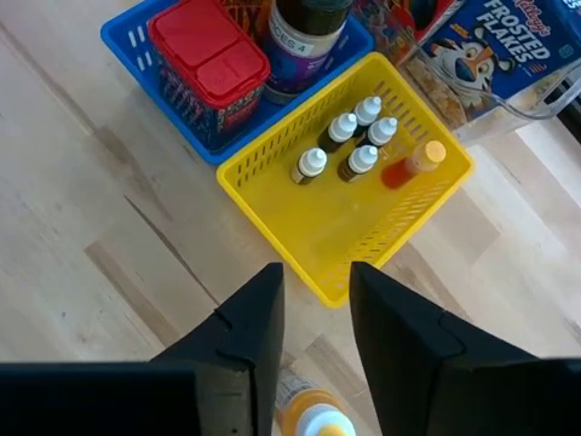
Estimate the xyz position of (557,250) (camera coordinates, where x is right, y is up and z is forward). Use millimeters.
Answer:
(240, -29, 353)

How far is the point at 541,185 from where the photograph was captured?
0.36 metres

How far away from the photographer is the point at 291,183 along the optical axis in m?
0.31

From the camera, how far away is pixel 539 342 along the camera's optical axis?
0.33m

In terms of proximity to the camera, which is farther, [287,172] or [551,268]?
[551,268]

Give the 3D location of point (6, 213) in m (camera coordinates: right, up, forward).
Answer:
(-0.189, 0.003, 0.259)

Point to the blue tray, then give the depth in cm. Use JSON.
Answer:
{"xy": [151, 55], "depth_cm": 23.5}

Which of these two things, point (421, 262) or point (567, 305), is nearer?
point (421, 262)

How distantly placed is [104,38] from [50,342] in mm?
194

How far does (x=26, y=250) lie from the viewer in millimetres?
258

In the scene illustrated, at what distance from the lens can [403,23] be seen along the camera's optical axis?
30.0cm

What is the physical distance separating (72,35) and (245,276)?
0.730 ft

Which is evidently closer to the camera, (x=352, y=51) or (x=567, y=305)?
(x=352, y=51)

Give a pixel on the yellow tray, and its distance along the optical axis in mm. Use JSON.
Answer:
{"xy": [315, 247], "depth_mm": 302}

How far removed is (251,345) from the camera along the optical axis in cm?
6.3

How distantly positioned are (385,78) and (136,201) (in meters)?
0.20

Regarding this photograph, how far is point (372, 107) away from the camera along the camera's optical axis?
285 mm

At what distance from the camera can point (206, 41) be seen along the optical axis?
0.733ft

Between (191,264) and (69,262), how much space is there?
80 mm
